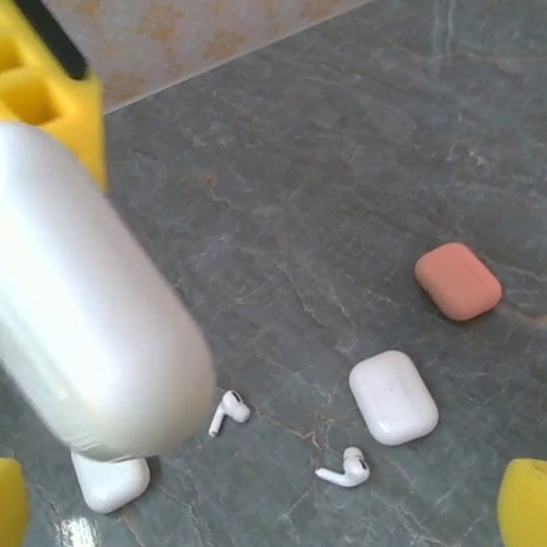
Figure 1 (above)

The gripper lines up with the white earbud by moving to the right.
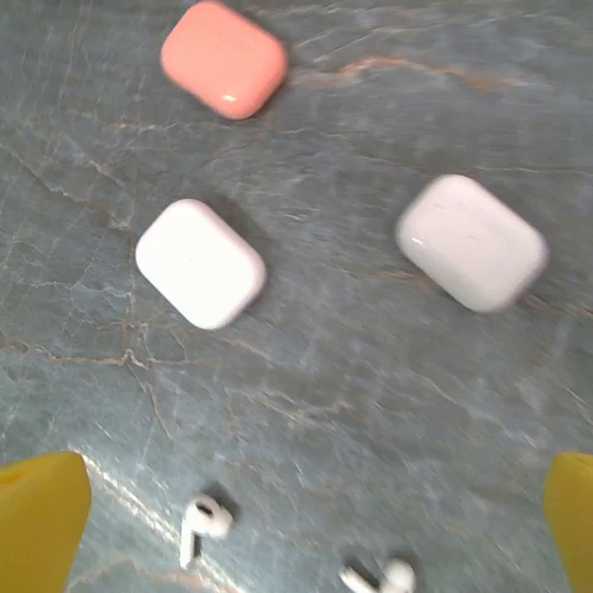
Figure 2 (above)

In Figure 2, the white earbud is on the left.
